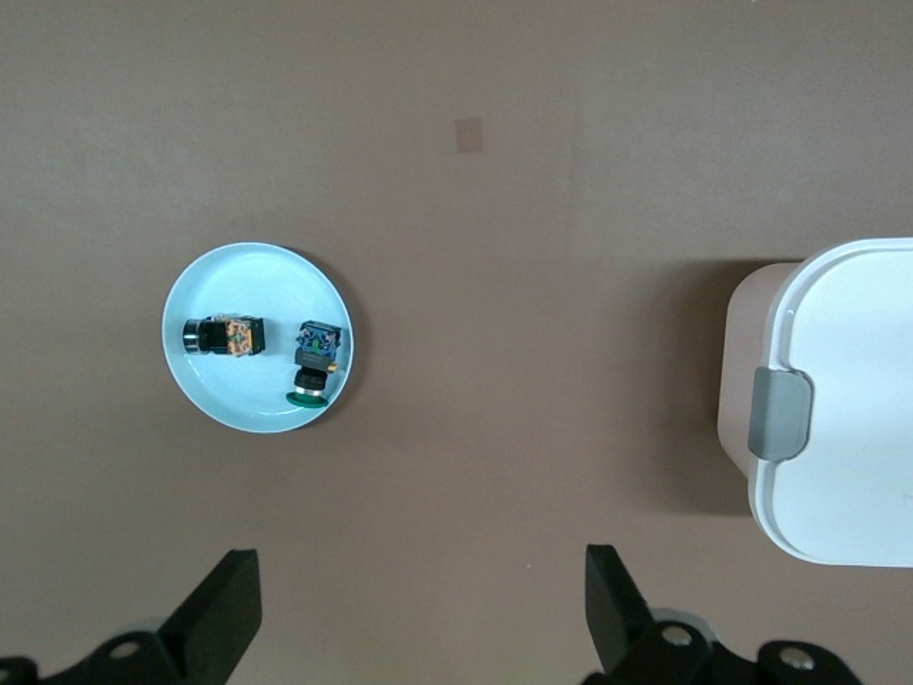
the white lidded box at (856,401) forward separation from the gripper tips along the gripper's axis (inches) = 8.3
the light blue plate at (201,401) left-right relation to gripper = left
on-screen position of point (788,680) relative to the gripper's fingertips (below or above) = below
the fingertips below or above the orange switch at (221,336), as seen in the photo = below
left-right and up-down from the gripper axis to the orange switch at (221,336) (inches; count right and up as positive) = -8.3, 1.7
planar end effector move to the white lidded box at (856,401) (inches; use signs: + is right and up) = 11.0, 0.3
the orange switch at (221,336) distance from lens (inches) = 20.1
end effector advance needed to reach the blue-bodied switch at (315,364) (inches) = 13.8
